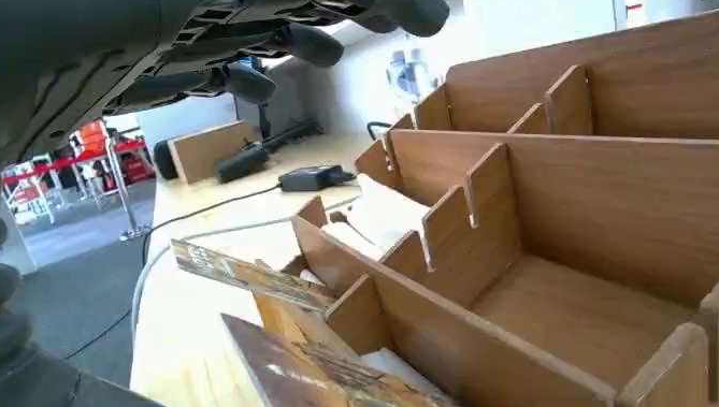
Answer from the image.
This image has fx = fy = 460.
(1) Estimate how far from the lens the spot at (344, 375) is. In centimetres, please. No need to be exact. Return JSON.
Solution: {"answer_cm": 11}
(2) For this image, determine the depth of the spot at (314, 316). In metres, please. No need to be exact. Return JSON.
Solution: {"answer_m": 0.17}
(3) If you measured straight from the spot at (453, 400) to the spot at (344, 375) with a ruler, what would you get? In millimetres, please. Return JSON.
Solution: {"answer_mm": 52}
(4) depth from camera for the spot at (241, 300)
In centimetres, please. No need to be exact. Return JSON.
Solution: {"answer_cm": 38}
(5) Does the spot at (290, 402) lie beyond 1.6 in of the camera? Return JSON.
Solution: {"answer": true}
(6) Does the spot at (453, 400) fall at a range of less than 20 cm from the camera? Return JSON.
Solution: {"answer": true}
